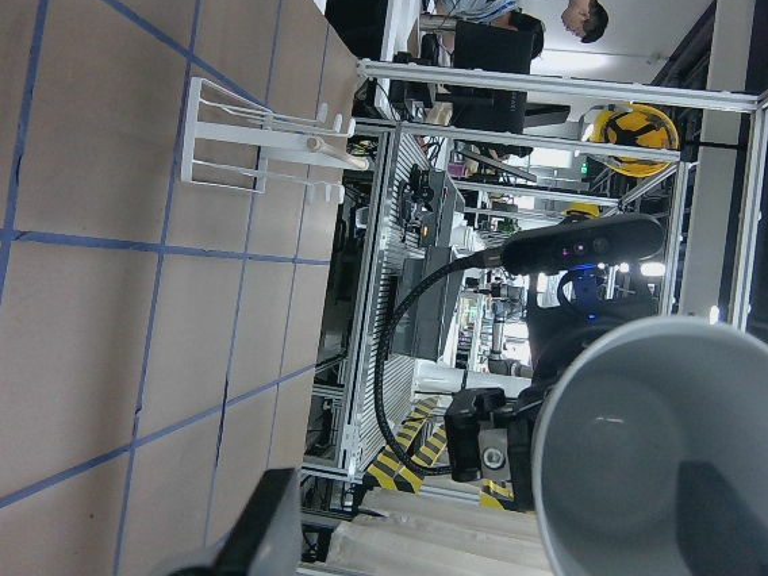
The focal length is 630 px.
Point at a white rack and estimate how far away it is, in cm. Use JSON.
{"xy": [280, 137], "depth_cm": 79.7}
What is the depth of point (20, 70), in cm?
51.9
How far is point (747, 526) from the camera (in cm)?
11.6
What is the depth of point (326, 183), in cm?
129.0
